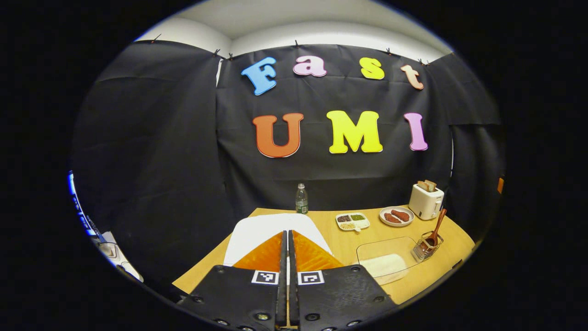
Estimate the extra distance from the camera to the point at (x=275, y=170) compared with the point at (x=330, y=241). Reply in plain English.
36.9cm behind.

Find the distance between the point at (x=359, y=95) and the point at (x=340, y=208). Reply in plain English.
roughly 79.4cm

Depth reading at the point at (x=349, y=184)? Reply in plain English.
Roughly 81.3cm.

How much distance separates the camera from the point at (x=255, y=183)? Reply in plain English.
The point at (x=255, y=183) sits about 87.2cm away.

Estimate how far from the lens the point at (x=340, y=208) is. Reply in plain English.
Estimated at 84.4cm.

